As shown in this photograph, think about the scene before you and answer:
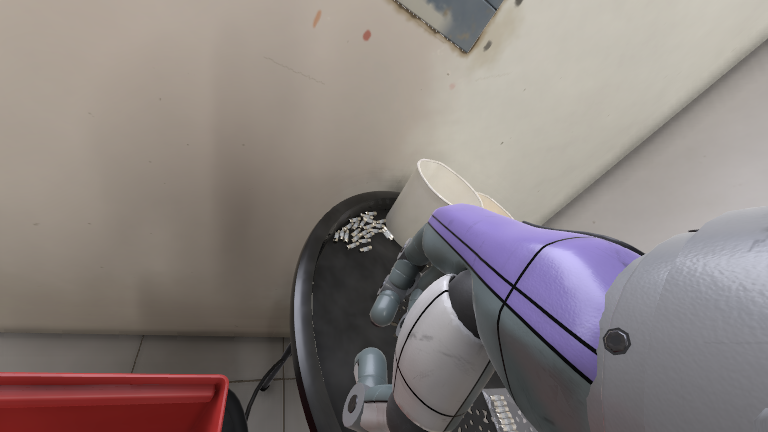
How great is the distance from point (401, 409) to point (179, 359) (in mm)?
767

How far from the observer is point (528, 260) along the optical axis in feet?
0.227

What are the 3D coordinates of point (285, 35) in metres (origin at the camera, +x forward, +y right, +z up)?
(0.321, -0.105, 0.193)

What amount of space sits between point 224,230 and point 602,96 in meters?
0.646

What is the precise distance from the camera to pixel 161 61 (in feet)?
1.025

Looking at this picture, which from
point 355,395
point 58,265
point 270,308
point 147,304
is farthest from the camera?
point 270,308

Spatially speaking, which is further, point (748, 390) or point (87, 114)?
point (87, 114)

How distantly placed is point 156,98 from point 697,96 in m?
0.826

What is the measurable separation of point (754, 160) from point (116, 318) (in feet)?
3.713

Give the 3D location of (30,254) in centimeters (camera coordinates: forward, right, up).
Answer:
(44.3, -52.1, -5.7)

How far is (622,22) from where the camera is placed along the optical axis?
0.397 m

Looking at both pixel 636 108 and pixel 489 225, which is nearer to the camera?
pixel 489 225

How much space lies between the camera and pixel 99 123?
0.341 metres

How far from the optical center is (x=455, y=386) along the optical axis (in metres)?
0.085

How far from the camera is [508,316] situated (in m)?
0.065

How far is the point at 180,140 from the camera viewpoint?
1.230 ft

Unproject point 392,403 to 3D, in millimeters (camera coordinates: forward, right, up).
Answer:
(102, 3, -63)

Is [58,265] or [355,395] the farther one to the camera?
[58,265]

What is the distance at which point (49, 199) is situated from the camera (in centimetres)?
39.0

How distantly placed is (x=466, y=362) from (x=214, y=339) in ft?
2.661

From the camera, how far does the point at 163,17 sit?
0.288 metres

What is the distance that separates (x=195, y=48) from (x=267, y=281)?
1.440 ft

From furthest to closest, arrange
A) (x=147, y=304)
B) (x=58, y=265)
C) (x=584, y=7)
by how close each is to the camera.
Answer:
(x=147, y=304) → (x=58, y=265) → (x=584, y=7)
